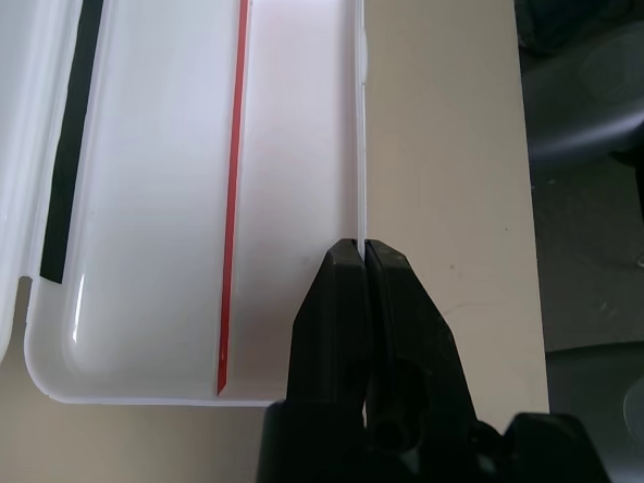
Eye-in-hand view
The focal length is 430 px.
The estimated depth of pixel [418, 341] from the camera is 8.1cm.
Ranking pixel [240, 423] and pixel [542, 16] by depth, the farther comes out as pixel [542, 16].
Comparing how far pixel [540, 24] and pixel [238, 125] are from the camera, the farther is pixel [540, 24].
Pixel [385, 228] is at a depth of 15.2cm.
